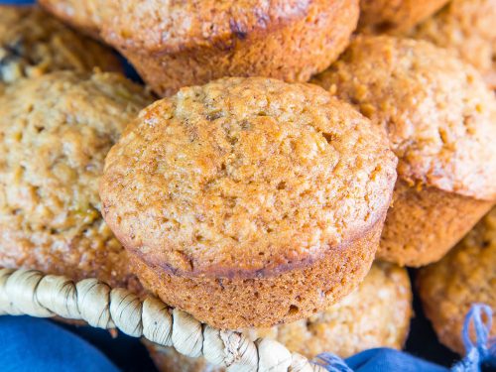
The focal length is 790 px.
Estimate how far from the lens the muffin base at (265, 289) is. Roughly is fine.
Approximately 19cm
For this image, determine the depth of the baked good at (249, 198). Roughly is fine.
Approximately 18cm
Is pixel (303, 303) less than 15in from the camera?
Yes
